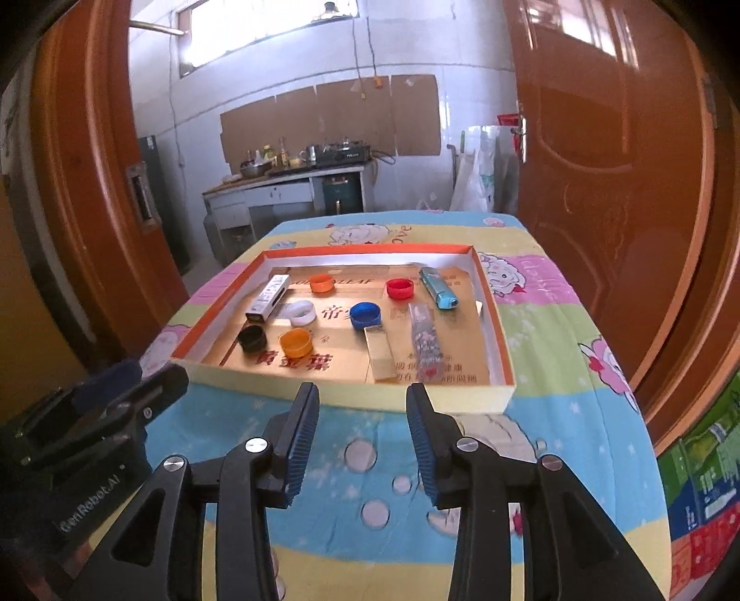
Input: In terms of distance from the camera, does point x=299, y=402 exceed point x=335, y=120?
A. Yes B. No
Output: B
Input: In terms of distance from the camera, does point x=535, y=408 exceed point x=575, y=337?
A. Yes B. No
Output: B
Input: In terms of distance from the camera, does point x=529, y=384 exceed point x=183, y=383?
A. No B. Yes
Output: B
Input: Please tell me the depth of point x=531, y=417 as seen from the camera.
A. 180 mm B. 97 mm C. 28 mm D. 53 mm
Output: A
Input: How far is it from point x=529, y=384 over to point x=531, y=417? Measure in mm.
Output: 32 mm
